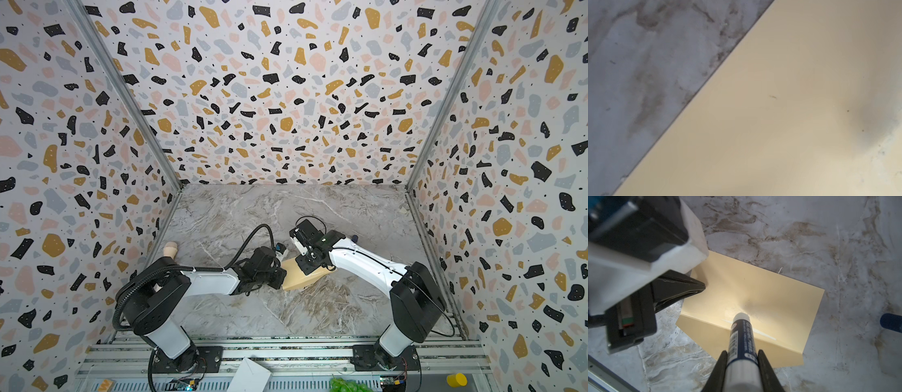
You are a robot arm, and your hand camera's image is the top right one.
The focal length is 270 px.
### Tell me which of the point at (733, 128) and the point at (859, 51) sits nearer to the lens.
the point at (733, 128)

### Estimate the camera's range to the point at (809, 93).
about 11.9 cm

### What's the distance from my viewpoint to the point at (736, 163)?
about 10.3 cm

### Of the two, the point at (872, 0) and the point at (805, 127), which one is farther back?
the point at (872, 0)

### Checking: how far is the point at (726, 127) from my camera right now?
about 10.7 cm

### Please determine how far apart the point at (736, 163) and the point at (726, 127) are.
about 1.4 cm

